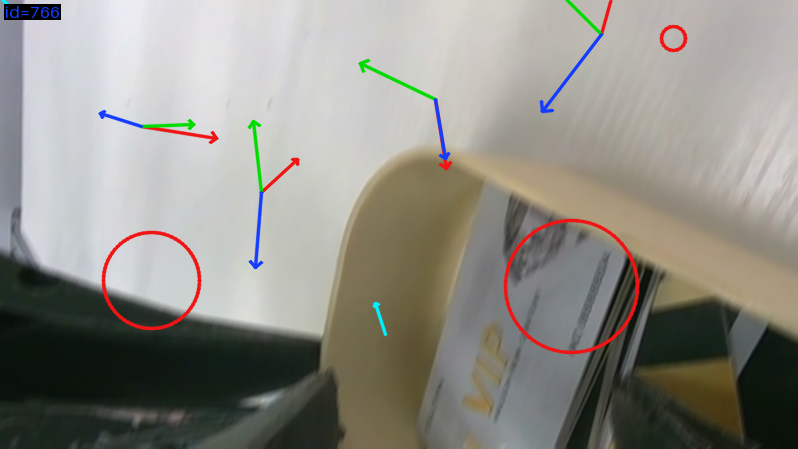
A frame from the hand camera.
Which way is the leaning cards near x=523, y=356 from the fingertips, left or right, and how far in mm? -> 13 millimeters right
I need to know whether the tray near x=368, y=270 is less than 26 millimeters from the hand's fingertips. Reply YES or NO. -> NO
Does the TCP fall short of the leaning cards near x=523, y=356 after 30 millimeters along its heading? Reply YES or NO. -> NO
